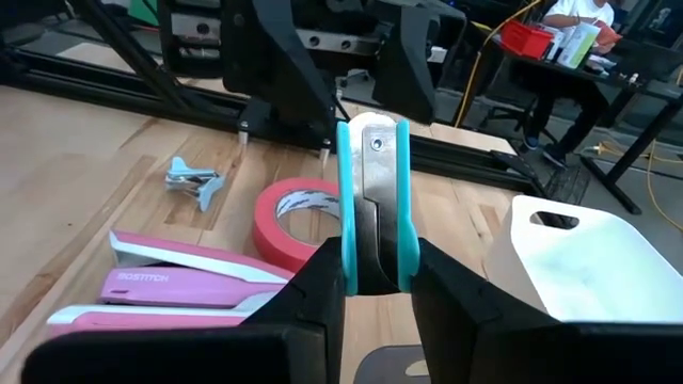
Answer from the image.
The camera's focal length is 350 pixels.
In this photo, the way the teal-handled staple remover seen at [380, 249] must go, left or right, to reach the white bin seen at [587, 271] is right.
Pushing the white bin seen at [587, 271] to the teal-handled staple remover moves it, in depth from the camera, closer
